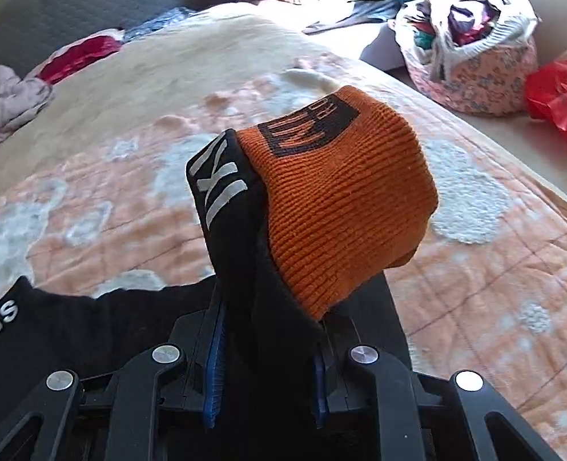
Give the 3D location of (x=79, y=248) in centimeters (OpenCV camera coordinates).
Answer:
(-21.1, 2.2, 32.1)

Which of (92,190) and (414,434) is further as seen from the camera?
(92,190)

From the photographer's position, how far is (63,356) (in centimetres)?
21.8

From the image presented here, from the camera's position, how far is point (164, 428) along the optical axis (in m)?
0.06

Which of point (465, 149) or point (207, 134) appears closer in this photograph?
point (465, 149)

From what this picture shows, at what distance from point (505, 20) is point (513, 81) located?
0.720ft

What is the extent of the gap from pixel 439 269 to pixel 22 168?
72.8 cm

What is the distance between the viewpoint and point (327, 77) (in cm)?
43.9

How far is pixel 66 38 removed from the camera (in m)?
1.38

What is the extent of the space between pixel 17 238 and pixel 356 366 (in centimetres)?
46.1

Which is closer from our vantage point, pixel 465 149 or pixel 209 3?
pixel 465 149

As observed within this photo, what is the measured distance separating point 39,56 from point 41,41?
8.4cm

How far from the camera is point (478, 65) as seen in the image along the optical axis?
950 millimetres

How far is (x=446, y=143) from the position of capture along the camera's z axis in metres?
0.30

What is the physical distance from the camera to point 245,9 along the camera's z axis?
112.6 cm

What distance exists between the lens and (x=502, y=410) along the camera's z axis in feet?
0.19

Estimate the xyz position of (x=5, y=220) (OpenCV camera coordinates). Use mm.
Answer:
(-414, -5, 406)
